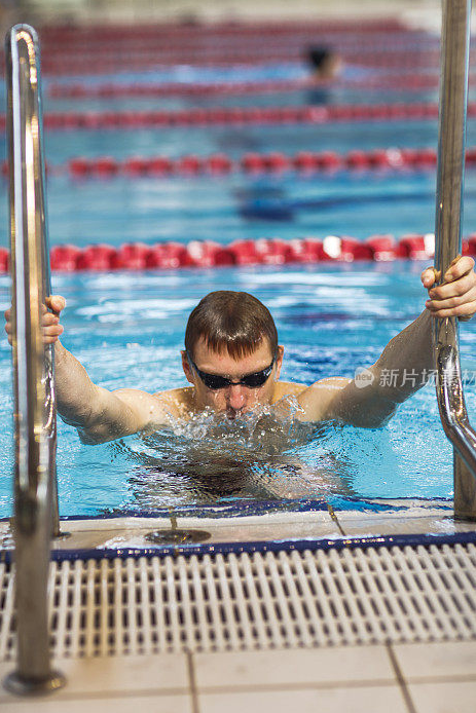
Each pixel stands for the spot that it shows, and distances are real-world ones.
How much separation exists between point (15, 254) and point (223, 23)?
39.4 m

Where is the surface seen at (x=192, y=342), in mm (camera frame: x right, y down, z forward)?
(-125, -38, 5481)

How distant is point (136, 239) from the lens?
13808mm

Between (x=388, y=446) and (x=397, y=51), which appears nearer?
(x=388, y=446)

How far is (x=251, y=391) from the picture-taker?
544 cm

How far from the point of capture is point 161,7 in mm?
45496

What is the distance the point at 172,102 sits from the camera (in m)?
27.4

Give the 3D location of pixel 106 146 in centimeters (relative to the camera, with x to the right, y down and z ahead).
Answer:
(-142, -227, 2140)

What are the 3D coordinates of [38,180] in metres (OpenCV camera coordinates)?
(-0.39, -0.35, 3.90)

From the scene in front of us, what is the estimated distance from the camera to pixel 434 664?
345 cm

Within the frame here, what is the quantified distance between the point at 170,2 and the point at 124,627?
43183 mm

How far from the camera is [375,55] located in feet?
114

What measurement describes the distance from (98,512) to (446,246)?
2.20 meters

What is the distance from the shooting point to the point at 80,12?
44434mm

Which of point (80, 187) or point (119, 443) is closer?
point (119, 443)

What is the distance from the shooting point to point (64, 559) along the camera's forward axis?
4083 mm

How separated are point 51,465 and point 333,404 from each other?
7.97ft

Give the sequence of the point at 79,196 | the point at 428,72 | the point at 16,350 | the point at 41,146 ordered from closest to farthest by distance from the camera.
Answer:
the point at 16,350 → the point at 41,146 → the point at 79,196 → the point at 428,72

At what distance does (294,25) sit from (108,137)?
19.1m

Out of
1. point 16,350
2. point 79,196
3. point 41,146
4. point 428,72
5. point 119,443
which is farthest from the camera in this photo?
point 428,72

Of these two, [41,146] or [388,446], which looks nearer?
[41,146]

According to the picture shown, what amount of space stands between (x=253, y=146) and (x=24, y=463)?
60.0 feet

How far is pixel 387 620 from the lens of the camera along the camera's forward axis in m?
3.75
